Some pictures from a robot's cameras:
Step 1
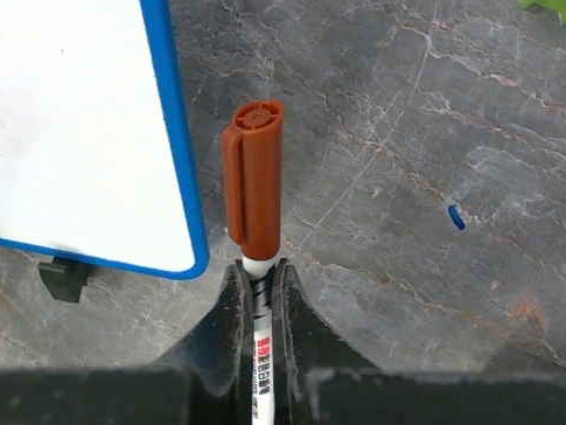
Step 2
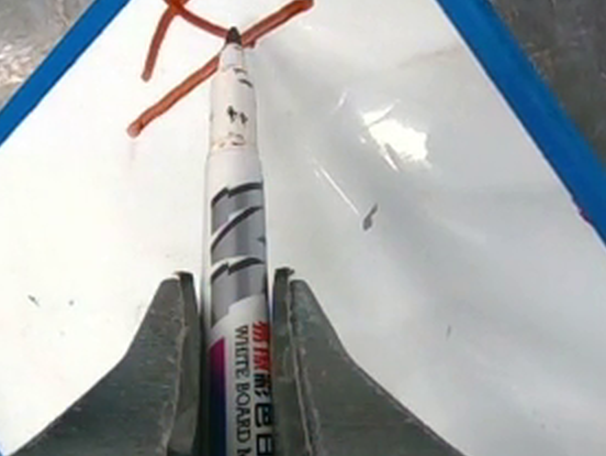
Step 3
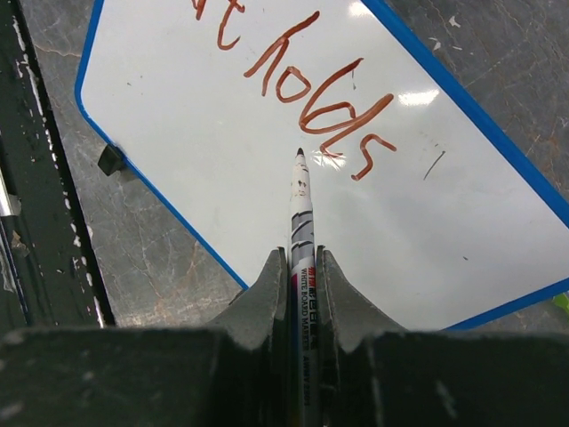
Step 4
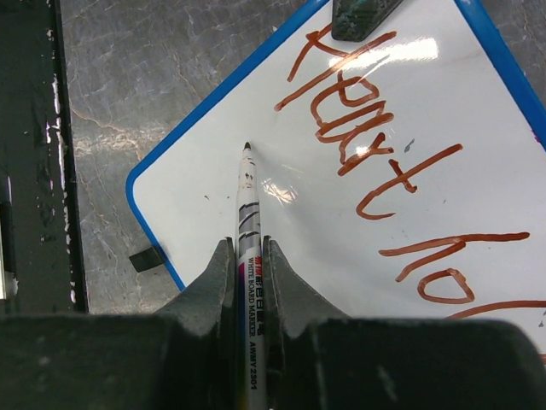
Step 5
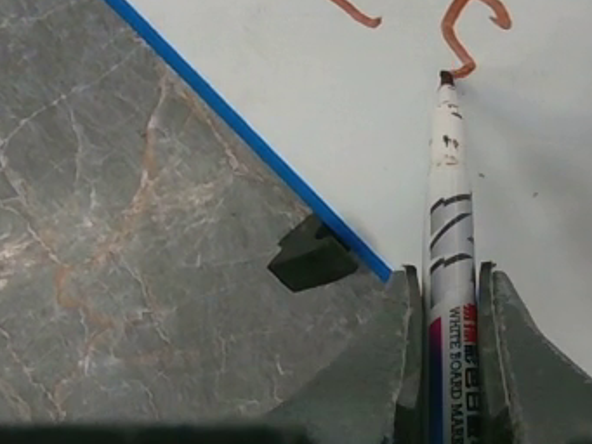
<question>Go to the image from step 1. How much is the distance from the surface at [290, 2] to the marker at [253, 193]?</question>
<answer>roughly 6.0 inches</answer>
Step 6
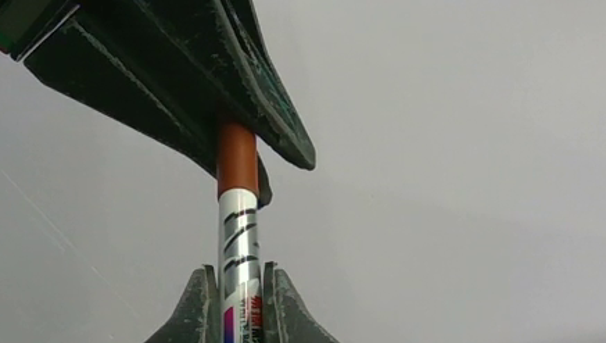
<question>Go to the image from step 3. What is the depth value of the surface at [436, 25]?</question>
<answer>Estimated at 12.5 inches.</answer>
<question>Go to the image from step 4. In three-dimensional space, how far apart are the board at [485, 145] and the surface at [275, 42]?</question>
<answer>Around 3.7 inches.</answer>
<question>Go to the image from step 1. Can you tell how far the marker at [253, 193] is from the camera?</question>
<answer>About 4.6 inches from the camera.</answer>
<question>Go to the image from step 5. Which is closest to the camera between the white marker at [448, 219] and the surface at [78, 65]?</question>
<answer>The white marker at [448, 219], by the look of it.</answer>
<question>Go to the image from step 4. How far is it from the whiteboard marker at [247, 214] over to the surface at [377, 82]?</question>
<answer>Best guess: 2.9 inches.</answer>
